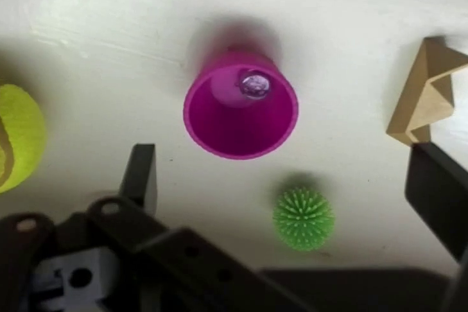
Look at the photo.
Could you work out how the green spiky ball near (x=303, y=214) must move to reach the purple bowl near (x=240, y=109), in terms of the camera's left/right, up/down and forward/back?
0.041 meters to the left / 0.065 meters up / 0.018 meters back.
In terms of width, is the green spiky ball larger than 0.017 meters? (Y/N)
Y.
